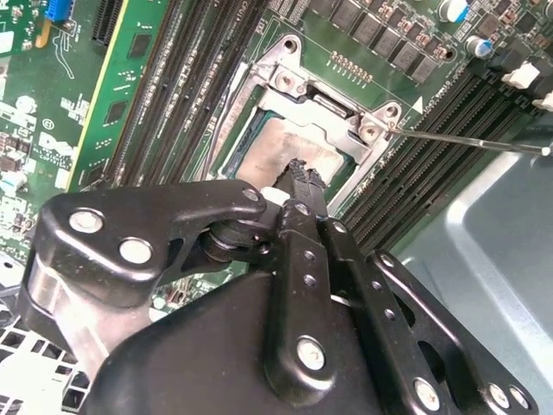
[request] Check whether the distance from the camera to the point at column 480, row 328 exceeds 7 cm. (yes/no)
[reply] Yes
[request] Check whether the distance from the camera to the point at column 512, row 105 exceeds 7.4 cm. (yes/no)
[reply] Yes
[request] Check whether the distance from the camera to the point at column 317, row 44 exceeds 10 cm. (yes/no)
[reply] Yes
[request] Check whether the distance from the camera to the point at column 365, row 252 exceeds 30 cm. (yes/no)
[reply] No
